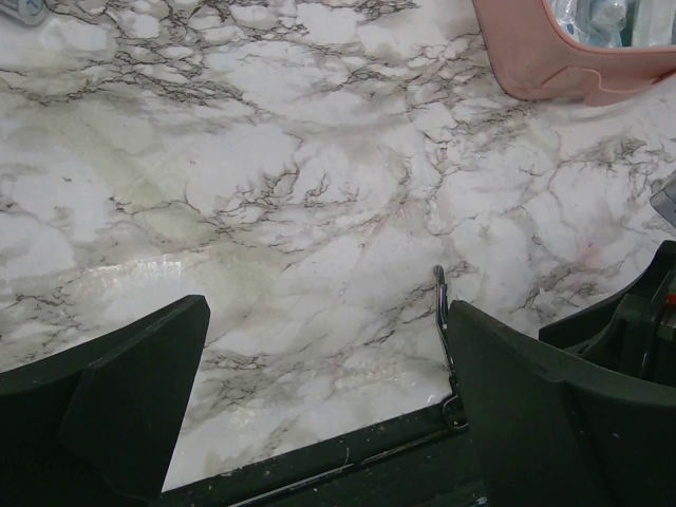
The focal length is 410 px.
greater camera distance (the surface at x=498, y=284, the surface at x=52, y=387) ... The surface at x=498, y=284.
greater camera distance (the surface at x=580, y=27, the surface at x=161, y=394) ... The surface at x=580, y=27.
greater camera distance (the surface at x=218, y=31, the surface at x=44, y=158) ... The surface at x=218, y=31.
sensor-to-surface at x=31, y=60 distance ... 12 inches.
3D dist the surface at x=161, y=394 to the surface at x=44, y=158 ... 11 inches.
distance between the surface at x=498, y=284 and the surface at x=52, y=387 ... 15 inches.
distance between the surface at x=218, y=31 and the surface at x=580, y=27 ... 14 inches.
